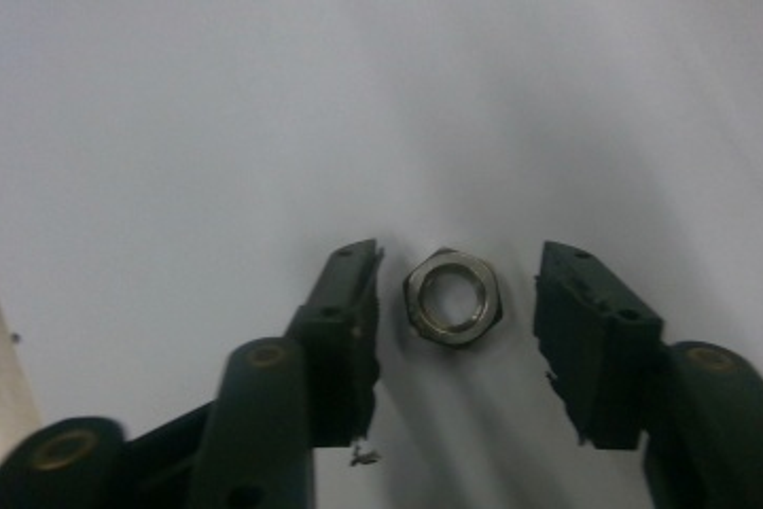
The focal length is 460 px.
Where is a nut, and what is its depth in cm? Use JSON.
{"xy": [448, 261], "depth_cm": 10.7}
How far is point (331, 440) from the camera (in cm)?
7.5
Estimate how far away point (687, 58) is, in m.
0.12
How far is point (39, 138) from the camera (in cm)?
12.6
